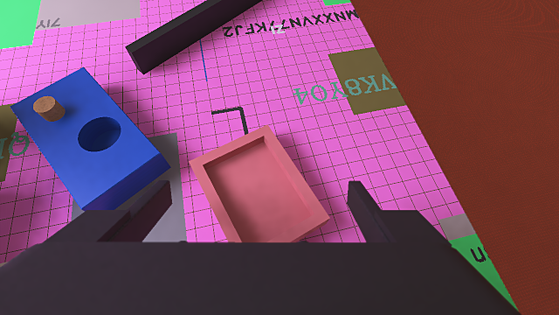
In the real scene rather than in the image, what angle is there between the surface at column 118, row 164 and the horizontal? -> 0 degrees.
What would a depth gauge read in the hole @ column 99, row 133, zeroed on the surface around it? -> 1.6 cm.
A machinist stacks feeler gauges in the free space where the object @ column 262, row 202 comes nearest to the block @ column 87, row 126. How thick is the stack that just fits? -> 1.6 cm.
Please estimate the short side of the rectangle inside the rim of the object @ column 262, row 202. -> 4.5 cm.
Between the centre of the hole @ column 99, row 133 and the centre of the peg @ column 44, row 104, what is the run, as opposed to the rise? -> 3.7 cm.
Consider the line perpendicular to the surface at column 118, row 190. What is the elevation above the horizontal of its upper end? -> 1 degree.
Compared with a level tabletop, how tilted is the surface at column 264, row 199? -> 0 degrees.
